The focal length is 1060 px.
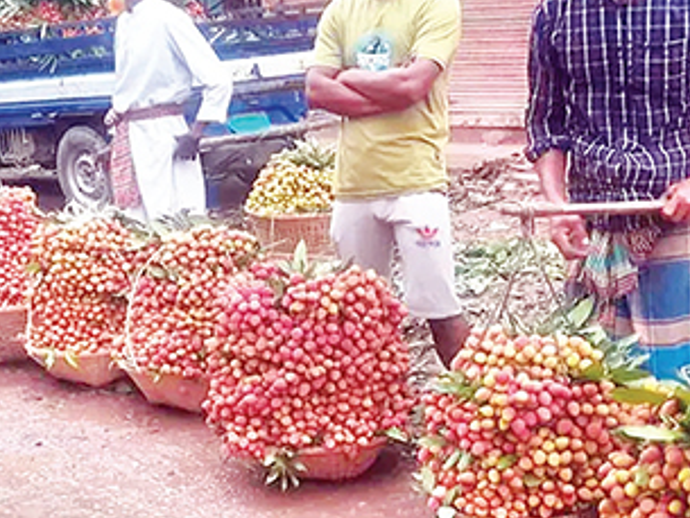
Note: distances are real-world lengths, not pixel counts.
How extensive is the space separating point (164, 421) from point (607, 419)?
2184 mm

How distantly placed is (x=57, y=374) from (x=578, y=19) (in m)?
3.02

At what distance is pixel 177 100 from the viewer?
18.1ft

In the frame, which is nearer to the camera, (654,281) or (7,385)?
(654,281)

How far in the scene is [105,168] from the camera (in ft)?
27.2

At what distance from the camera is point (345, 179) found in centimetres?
391

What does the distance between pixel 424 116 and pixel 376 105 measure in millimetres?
213

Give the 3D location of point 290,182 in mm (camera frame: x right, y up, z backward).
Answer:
(-324, 458, -6323)

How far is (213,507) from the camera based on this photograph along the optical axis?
3674mm

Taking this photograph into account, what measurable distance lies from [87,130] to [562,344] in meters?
6.18

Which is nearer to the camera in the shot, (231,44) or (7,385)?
(7,385)

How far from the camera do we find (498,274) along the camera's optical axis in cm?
618

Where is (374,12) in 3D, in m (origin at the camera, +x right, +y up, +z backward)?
(0.10, 0.87, -3.76)

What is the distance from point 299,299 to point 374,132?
67cm

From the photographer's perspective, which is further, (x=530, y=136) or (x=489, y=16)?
(x=489, y=16)

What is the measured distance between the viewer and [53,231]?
15.9 ft

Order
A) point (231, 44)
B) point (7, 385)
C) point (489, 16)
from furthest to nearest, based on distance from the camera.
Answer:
point (489, 16) → point (231, 44) → point (7, 385)

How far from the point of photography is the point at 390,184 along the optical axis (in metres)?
3.80

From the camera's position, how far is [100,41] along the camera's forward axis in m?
8.21

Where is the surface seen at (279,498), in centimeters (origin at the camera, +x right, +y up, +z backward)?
(-23, -84, -369)

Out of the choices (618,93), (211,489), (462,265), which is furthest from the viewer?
(462,265)

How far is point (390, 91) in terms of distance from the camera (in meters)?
3.62

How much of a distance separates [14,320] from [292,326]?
2.02 metres
